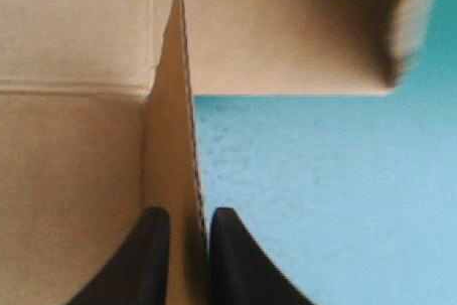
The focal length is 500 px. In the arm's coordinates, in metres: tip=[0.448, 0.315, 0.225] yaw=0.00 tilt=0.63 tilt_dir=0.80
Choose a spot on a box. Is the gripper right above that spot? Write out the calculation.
Box: pixel (4, 175)
Spot straight below the gripper: (65, 197)
Gap right in the picture ~ -0.027 m
Gap up in the picture ~ 0.010 m
Picture right, in the arm's axes = (cos(yaw), sin(yaw)) = (cos(0.00), sin(0.00)) = (1.000, 0.000)
Picture up, in the arm's axes = (-sin(yaw), cos(yaw)) = (0.000, 1.000)
Move = gap right * picture right + gap up * picture up = -0.027 * (1.000, 0.000) + 0.010 * (0.000, 1.000) = (-0.027, 0.010) m
Target = tip + move = (0.448, 0.315) + (-0.027, 0.010) = (0.421, 0.325) m
Length of the move = sqrt((-0.027)**2 + 0.010**2) = 0.029 m
Lined up (within 0.02 m)? 0.029 >= 0.02, so no
